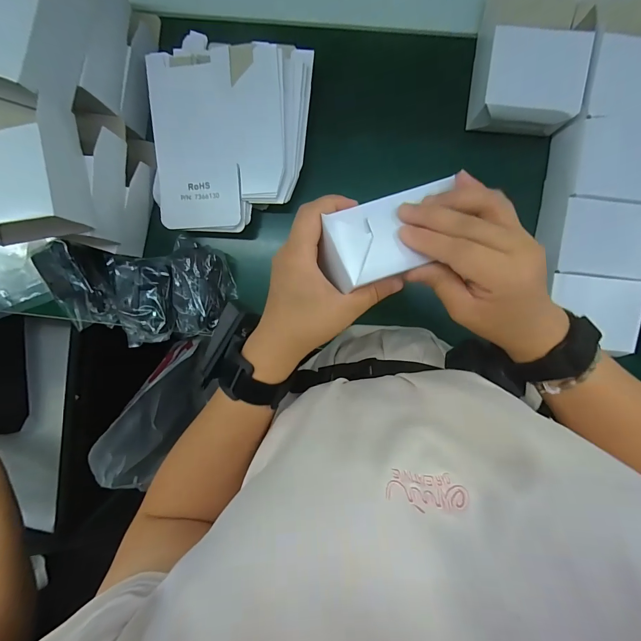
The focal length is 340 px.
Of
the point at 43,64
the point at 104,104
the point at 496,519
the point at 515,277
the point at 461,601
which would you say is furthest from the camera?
the point at 104,104

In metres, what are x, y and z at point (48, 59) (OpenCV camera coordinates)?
(-0.240, -0.230, 0.306)

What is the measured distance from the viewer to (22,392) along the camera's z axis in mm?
912

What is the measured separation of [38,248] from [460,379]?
519 millimetres

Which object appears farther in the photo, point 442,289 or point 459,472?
point 442,289

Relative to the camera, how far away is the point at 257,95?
391mm

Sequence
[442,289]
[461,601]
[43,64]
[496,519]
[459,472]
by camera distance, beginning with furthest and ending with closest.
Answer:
[43,64] > [442,289] > [459,472] > [496,519] > [461,601]

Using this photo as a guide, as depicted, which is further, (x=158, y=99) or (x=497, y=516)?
(x=158, y=99)

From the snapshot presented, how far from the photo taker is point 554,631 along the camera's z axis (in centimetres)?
11.7

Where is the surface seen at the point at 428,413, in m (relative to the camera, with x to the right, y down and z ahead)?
(0.069, 0.060, 0.217)

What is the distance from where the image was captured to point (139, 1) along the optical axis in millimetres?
392

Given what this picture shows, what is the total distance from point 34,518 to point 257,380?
66.9 centimetres

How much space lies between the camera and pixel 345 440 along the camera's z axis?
19.1 cm

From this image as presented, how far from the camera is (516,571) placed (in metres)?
0.132

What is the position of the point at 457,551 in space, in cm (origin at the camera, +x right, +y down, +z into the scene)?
(5.7, 9.6, 14.0)

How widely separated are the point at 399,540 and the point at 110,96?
1.618 feet

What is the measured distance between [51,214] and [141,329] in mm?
189

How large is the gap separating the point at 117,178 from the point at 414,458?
423mm

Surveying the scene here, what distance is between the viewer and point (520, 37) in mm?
443

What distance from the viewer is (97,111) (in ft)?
1.229

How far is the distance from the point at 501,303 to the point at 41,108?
1.348 ft

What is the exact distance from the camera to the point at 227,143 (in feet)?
1.313
